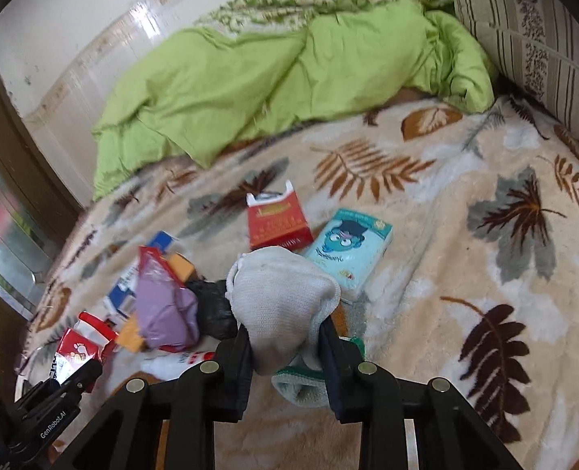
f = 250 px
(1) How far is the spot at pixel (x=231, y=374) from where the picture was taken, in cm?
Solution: Around 7.2cm.
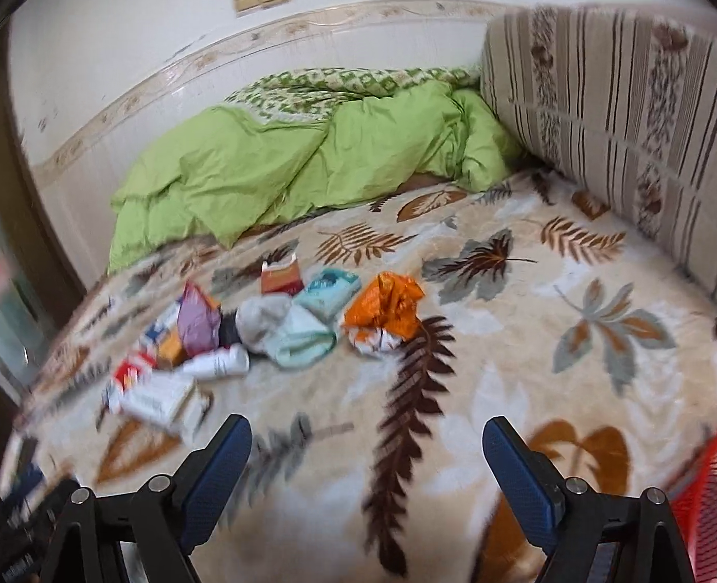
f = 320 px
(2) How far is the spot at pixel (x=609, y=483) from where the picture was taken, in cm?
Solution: Around 13.4cm.
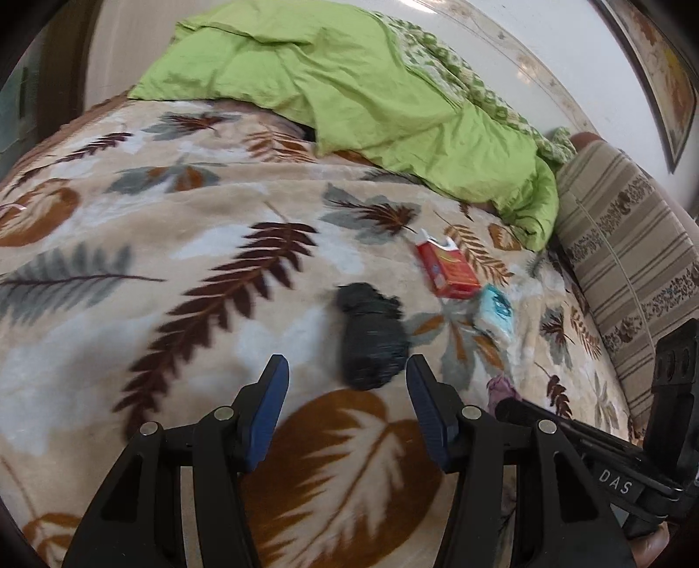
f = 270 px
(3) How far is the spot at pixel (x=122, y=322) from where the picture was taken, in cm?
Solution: Around 12.4cm.
